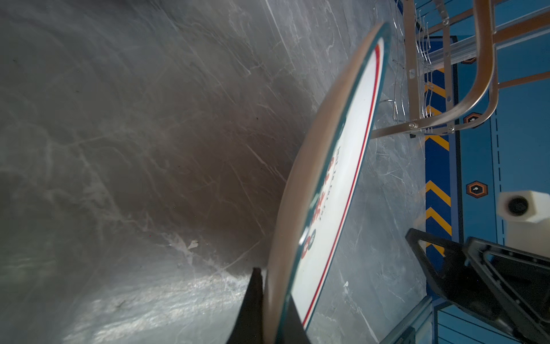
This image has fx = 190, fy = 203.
I want to know how far the point at [156, 23] is from the point at [161, 58].
(1) 4.5 centimetres
(2) 8.9 centimetres
(3) 2.2 centimetres
(4) 1.1 centimetres
(3) 2.2 centimetres
I want to know how far the point at [119, 43] is from the point at [371, 217].
(1) 12.5 centimetres
(2) 39.2 centimetres
(3) 26.8 centimetres
(4) 18.3 centimetres
(2) 39.2 centimetres
I want to know how far the point at [141, 28] is from the point at [205, 222].
(1) 13.6 centimetres
(2) 6.2 centimetres
(1) 13.6 centimetres
what depth is the point at [382, 246] at
(1) 63.4 centimetres
(2) 22.3 centimetres
(3) 106.7 centimetres
(4) 37.6 centimetres
(4) 37.6 centimetres
In this picture, how far from the camera is the point at [141, 28]?
(1) 28.2 centimetres
(2) 60.6 centimetres
(3) 13.1 centimetres
(3) 13.1 centimetres
ok so the point at [156, 23] and the point at [371, 217], which one is further away from the camera in this shot
(1) the point at [371, 217]
(2) the point at [156, 23]
(1) the point at [371, 217]
